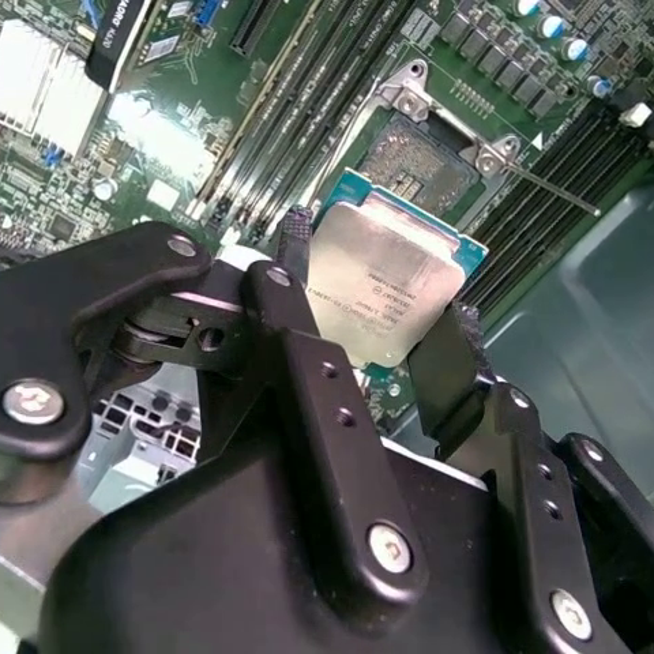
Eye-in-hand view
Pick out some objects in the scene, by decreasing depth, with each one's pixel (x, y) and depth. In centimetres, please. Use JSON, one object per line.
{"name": "metal CPU socket", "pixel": [405, 160], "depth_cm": 25.3}
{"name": "metal CPU socket", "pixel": [380, 275], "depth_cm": 14.3}

